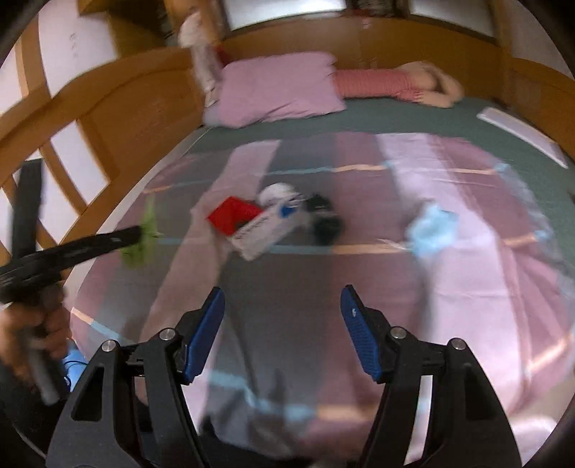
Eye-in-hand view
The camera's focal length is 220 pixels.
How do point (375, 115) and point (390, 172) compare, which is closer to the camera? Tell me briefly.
Point (390, 172).

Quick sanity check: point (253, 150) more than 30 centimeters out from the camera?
Yes

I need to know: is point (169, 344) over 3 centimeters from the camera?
Yes

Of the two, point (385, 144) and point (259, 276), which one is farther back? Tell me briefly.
Point (385, 144) is more distant.

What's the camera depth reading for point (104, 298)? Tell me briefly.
Depth: 31.2 centimeters.

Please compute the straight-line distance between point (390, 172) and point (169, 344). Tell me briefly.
~44.0 centimeters

